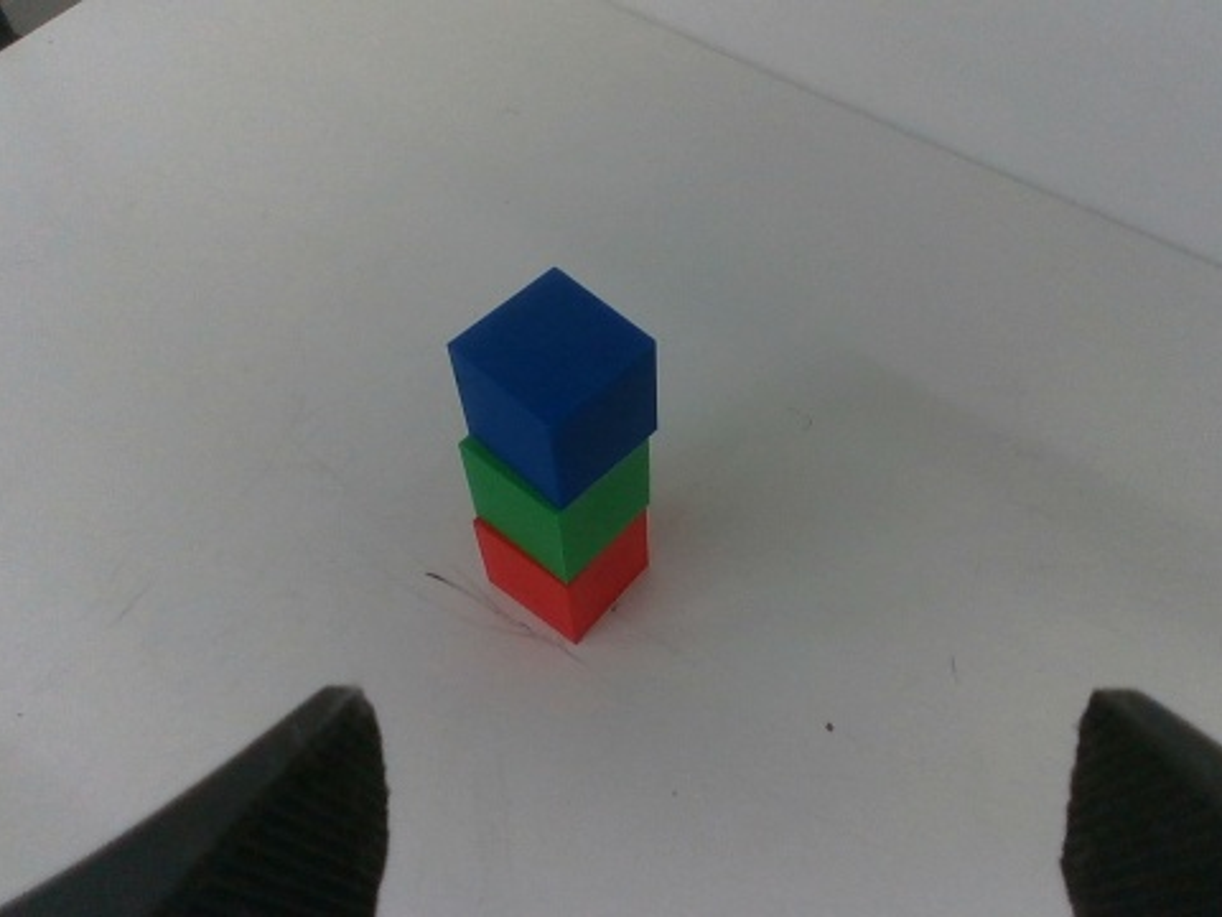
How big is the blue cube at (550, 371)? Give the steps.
True span ≈ 6.7 cm
Edge pixels: (499, 309), (620, 457)
Span in the image = √((620 − 499)² + (457 − 309)²) = 191 px
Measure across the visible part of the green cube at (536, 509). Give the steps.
True span ≈ 6.3 cm
Edge pixels: (475, 508), (638, 512)
Span in the image = √((638 − 475)² + (512 − 508)²) = 163 px
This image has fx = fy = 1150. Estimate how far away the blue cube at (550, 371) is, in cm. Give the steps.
Depth = focal length × true span / span in the image = 1150 × 6.7 / 191 = 40.3 cm
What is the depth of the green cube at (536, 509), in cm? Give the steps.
Depth = focal length × true span / span in the image = 1150 × 6.3 / 163 = 44.4 cm
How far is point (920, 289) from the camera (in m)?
0.606
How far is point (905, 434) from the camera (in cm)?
55.5
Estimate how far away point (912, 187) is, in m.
0.644
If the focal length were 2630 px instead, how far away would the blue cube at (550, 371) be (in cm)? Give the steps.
Depth = focal length × true span / span in the image = 2630 × 6.7 / 191 = 92.3 cm
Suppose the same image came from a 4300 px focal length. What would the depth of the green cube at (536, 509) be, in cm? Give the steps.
Depth = focal length × true span / span in the image = 4300 × 6.3 / 163 = 166.2 cm
